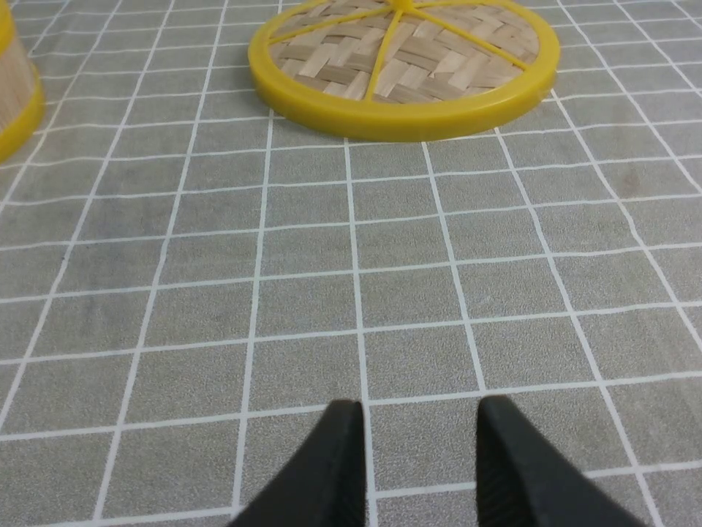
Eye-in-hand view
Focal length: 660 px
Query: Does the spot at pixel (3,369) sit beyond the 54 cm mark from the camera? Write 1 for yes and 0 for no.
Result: 0
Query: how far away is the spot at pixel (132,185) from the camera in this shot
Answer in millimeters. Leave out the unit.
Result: 392
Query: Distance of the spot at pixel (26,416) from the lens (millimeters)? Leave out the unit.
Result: 272
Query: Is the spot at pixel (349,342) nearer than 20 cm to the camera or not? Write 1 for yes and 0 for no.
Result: 0
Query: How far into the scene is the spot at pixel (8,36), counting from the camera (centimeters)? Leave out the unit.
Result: 42.3
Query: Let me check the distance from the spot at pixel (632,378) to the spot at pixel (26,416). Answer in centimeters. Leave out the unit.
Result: 24.3
